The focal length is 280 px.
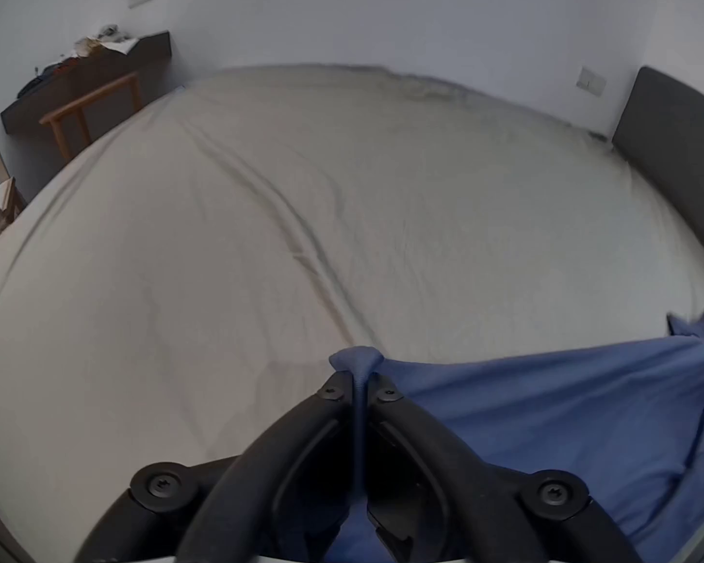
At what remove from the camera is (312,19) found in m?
0.755

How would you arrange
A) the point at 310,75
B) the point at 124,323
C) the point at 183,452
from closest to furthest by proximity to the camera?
the point at 183,452 < the point at 124,323 < the point at 310,75

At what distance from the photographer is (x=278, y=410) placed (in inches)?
7.66

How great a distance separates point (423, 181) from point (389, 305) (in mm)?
233

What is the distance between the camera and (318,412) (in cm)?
8.3

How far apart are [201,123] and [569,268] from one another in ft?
2.459

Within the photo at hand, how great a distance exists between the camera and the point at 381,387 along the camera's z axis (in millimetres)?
98

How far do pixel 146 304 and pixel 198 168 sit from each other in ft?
0.831

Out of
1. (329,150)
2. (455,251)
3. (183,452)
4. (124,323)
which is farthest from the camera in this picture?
(329,150)

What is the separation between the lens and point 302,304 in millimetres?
252

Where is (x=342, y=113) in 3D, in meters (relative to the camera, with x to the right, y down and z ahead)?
(-0.026, -0.382, 0.552)

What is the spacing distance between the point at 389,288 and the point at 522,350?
0.487 feet

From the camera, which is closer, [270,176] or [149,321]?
[149,321]

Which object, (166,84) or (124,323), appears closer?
(124,323)

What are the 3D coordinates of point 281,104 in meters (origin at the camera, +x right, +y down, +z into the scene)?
(-0.181, -0.432, 0.575)

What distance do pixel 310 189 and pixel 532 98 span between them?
1221 millimetres

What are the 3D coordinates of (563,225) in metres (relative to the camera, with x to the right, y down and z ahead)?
(0.352, -0.085, 0.365)

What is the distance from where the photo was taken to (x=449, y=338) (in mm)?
240

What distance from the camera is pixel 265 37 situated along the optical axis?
0.819 m

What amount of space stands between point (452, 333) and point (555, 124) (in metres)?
1.173

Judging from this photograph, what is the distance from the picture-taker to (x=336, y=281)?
0.270m

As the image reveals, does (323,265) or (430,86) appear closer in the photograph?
(323,265)

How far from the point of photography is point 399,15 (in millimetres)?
714
